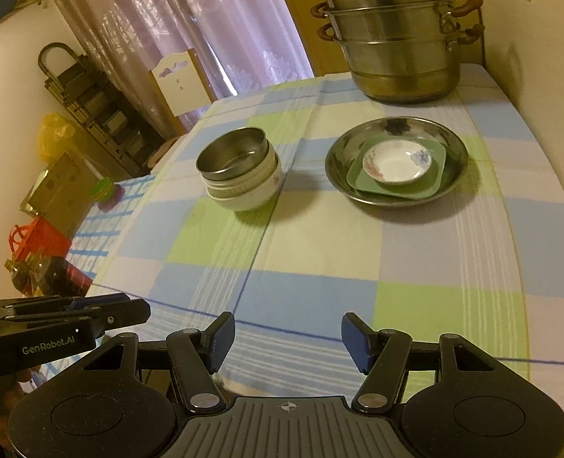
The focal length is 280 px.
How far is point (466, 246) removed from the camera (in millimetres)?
287

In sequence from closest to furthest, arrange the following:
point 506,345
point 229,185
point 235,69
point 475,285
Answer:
point 506,345
point 475,285
point 229,185
point 235,69

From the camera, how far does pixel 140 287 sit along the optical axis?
1.480 feet

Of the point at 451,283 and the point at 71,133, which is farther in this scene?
the point at 71,133

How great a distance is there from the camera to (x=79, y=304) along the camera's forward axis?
0.569ft

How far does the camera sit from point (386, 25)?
39.1 cm

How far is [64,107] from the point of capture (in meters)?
1.59

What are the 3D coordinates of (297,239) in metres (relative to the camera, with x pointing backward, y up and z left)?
(-0.393, -0.014, -0.021)

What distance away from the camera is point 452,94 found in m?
0.49

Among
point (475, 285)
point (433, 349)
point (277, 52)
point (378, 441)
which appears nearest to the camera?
point (378, 441)

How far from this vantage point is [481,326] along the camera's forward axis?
22.4 centimetres

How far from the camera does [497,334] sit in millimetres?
211

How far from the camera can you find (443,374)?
0.06 m

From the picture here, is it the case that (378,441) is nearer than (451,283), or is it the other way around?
(378,441)

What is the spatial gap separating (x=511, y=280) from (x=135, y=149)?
2.64 metres

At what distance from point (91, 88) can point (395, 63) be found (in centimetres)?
245.0

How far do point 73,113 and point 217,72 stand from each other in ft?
3.94

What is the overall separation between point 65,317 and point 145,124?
262.1 centimetres

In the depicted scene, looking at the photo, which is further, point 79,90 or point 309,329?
point 79,90

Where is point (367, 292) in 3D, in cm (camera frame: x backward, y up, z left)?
(-30.3, -7.0, -9.5)

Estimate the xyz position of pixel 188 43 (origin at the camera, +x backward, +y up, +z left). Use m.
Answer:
(-1.507, 1.220, 0.605)

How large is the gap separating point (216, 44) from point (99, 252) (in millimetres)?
1413

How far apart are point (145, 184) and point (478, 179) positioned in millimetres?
1448
